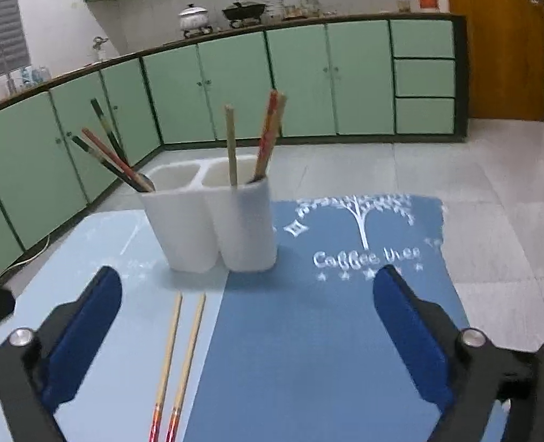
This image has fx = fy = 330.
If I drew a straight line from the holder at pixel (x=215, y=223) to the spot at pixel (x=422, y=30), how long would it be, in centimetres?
175.5 centimetres
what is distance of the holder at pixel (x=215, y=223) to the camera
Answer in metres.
0.360 metres
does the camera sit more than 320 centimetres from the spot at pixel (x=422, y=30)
no
